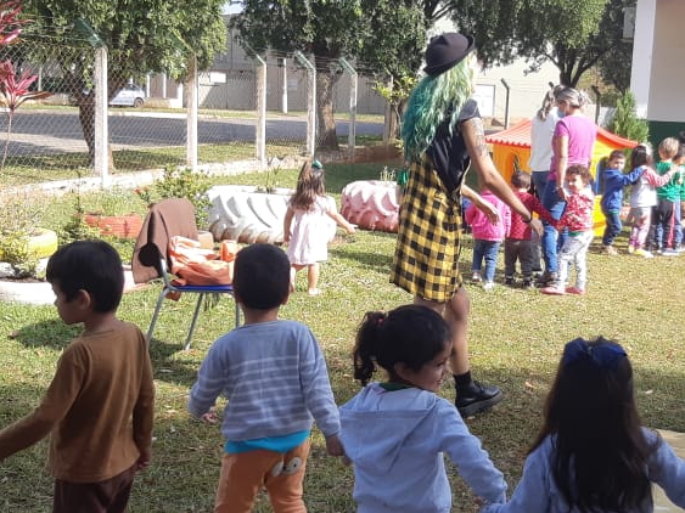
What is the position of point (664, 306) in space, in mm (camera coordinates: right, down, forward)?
(2819, 441, 9190)

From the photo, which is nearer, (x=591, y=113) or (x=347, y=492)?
(x=347, y=492)

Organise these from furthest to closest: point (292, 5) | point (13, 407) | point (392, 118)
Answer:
point (392, 118), point (292, 5), point (13, 407)

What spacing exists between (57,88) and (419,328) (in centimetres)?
1259

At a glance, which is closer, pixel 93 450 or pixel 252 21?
pixel 93 450

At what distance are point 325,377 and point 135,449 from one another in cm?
62

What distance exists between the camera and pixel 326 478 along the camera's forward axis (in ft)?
15.5

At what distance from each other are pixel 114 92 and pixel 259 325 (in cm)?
1380

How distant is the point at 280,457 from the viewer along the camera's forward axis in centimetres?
344

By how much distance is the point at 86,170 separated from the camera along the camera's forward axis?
16.3m

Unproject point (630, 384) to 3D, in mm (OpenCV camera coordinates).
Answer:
(687, 306, 2507)

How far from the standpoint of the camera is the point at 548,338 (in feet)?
25.1

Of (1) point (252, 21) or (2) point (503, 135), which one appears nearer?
(2) point (503, 135)

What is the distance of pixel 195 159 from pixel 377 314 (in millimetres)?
14841

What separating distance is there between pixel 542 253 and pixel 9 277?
15.5 feet

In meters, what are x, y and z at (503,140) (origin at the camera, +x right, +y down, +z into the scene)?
(1.94, -1.40, 12.88)

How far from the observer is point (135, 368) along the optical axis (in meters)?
3.34

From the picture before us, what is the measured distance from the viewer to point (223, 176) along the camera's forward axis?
18.3m

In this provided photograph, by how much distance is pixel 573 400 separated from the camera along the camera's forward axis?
2.52m

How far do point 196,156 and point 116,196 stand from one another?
14.2 feet

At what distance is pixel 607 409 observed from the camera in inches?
97.6

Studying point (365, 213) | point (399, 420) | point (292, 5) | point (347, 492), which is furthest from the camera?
point (292, 5)

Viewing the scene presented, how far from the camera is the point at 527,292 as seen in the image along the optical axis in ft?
31.3
